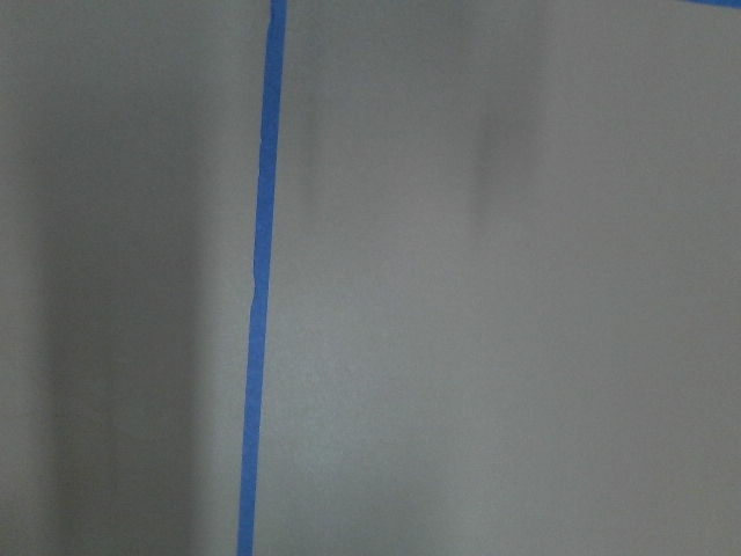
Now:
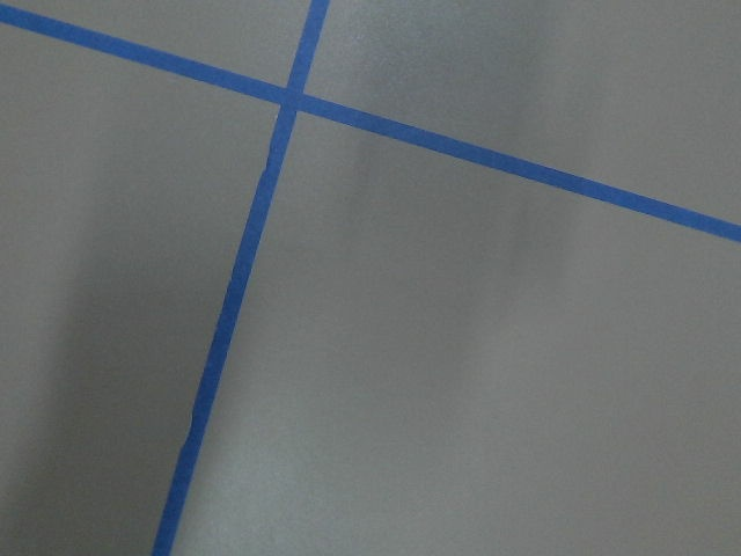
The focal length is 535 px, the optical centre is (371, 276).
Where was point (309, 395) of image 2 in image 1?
[357, 239]
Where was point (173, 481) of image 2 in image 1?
[250, 335]
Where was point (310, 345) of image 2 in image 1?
[349, 192]
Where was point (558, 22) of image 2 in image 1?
out of view
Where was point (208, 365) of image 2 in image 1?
[258, 227]
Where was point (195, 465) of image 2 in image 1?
[266, 318]
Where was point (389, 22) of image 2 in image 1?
out of view
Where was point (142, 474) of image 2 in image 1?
[222, 334]
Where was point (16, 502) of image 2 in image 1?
[118, 376]
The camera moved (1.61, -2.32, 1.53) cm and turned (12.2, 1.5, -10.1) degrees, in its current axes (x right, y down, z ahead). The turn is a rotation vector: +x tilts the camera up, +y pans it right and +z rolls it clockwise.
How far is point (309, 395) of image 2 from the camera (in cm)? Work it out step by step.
Match in image 1: (357, 239)
Lens distortion: small
Corrected for the turn = (357, 239) rotated by (-12.2, -1.5, 10.1) degrees = (339, 350)
Parallax in y = 350 - 395 = -45 px
Pixels from centre = 350 - 276 = 74 px
Depth = (focal length * move down - pixels from centre * move ahead) / parallax = (535 * (-2.32) - 74 * 1.53) / (-45) = (-1241.2 - 113.22) / (-45) = -1354.42 / (-45) = 30.1 cm
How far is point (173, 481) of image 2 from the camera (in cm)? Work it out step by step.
Match in image 1: (250, 335)
Lens distortion: small
Corrected for the turn = (250, 335) rotated by (-12.2, -1.5, 10.1) degrees = (210, 430)
Parallax in y = 430 - 481 = -51 px
Pixels from centre = 430 - 276 = 154 px
Depth = (focal length * move down - pixels from centre * move ahead) / parallax = (535 * (-2.32) - 154 * 1.53) / (-51) = (-1241.2 - 235.62) / (-51) = -1476.82 / (-51) = 29.0 cm
